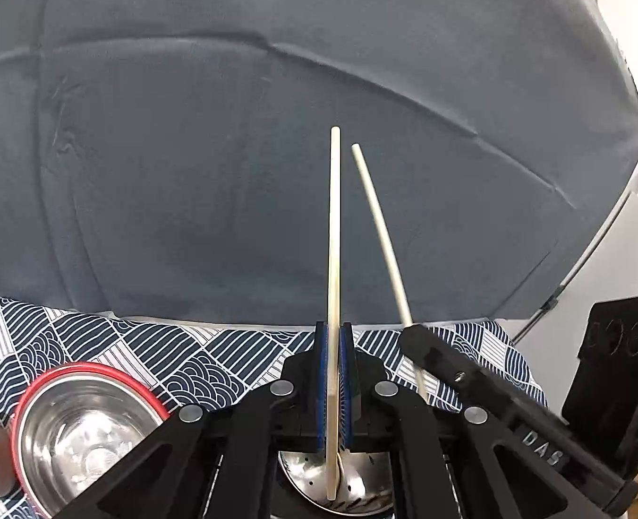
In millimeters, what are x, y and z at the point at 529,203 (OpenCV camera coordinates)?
(296, -79, 326)

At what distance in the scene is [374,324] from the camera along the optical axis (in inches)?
17.21

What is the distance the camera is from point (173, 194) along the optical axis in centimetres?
21.7

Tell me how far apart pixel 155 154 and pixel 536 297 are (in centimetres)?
78.4

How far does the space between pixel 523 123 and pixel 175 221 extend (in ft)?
1.224

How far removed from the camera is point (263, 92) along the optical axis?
0.589 feet

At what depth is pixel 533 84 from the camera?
203mm

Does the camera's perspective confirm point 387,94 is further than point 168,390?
No

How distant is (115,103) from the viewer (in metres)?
0.151

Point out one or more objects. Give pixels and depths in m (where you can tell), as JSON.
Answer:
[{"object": "grey backdrop", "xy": [236, 165], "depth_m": 0.215}, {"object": "black utensil holder", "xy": [355, 485]}, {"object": "wooden chopstick", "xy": [334, 245]}]

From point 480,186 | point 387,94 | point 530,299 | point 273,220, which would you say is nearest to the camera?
point 387,94

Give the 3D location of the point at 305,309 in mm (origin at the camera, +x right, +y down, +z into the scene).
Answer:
(-18, 63, 367)

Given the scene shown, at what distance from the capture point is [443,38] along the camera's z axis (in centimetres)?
16.9

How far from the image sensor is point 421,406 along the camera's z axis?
0.223 ft

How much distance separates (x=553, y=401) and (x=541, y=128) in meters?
0.771

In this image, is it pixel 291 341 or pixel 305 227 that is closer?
pixel 305 227

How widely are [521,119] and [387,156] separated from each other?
170 mm

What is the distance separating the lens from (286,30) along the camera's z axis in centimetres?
15.0
